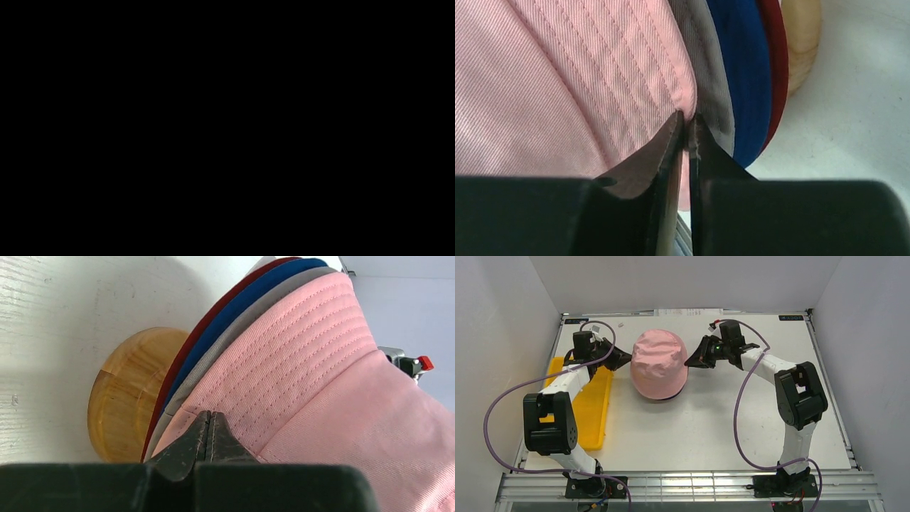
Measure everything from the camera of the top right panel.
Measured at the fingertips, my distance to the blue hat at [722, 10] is 0.051 metres.
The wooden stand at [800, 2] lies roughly 0.109 metres from the fingertips.
